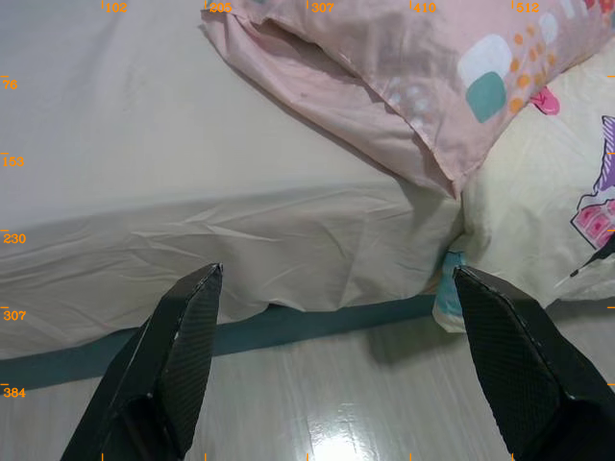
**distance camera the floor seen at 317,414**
67.9 cm

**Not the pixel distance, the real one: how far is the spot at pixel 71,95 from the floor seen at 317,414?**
62.6 cm

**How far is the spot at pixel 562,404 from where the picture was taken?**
6.6 cm

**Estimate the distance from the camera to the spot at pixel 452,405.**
72.1 cm

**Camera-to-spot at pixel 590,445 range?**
6.6 cm

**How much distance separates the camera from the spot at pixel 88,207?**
37.5 cm

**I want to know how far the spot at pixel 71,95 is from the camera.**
45.5 cm

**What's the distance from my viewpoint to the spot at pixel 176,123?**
43.6 cm

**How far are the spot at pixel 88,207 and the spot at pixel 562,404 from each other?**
41.7 cm

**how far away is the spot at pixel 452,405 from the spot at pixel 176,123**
68.6 cm

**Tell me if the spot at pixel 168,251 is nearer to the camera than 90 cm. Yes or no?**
Yes

